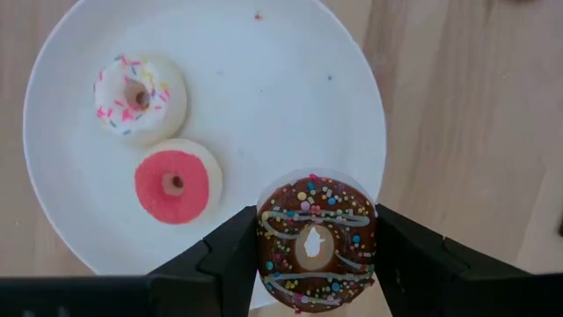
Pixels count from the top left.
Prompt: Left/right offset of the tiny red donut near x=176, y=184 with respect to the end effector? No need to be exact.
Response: Left 7cm

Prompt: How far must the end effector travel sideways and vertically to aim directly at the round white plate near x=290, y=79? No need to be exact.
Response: Left 1cm, then up 4cm

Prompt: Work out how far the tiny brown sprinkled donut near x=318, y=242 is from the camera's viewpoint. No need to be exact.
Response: ~9cm

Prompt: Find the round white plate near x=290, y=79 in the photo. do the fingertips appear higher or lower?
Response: Lower

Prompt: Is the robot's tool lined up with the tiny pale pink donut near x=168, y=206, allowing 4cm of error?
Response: No

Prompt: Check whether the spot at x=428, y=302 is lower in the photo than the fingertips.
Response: Yes

